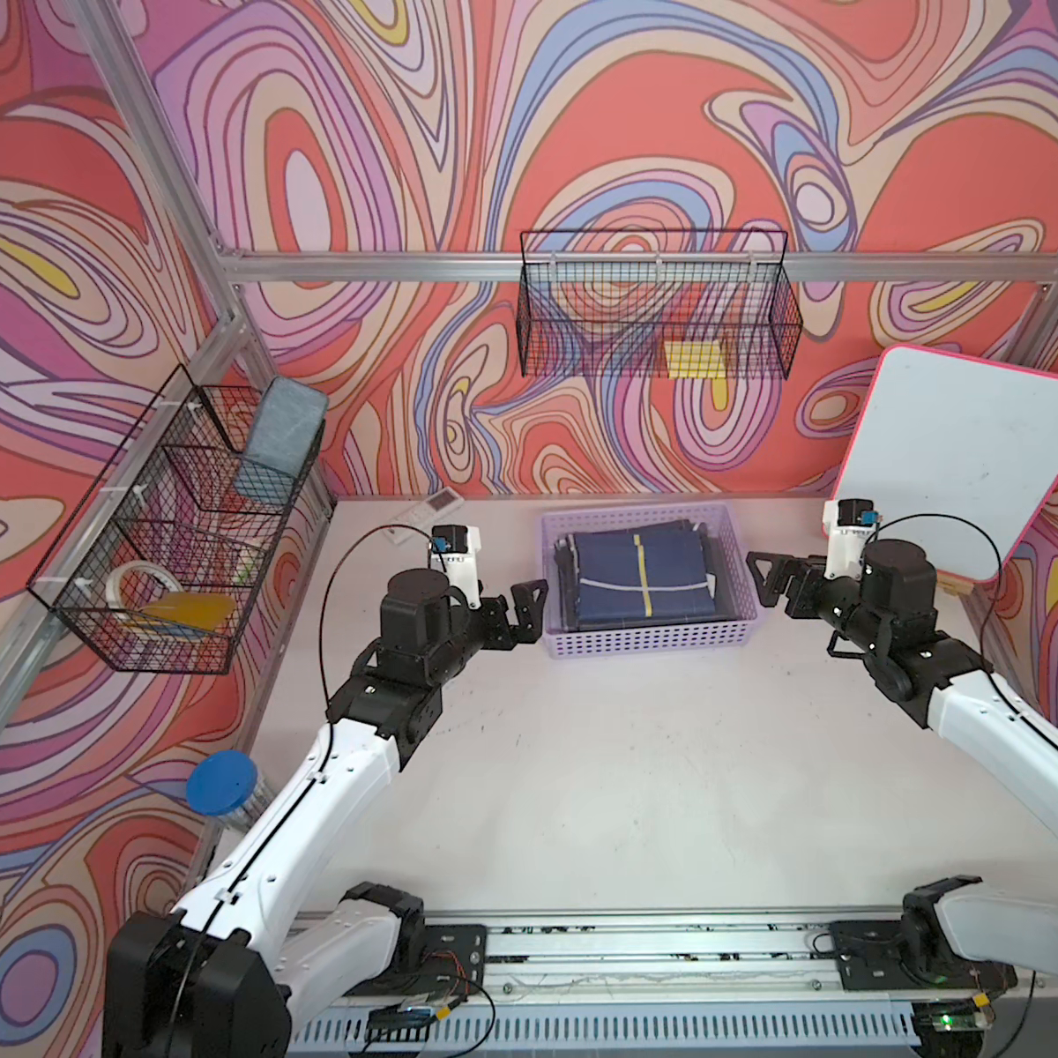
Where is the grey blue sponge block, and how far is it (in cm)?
(289, 418), 82.2 cm
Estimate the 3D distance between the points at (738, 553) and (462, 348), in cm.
55.4
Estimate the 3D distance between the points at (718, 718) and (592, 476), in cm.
52.3
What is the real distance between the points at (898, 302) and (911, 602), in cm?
58.9
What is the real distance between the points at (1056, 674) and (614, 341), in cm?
84.0
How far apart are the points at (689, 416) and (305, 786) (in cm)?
86.3
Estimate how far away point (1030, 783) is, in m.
0.49
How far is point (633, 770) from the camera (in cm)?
90.2
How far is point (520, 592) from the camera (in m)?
0.70
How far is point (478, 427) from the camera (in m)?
1.15
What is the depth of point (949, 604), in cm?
107.5
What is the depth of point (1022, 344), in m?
1.00
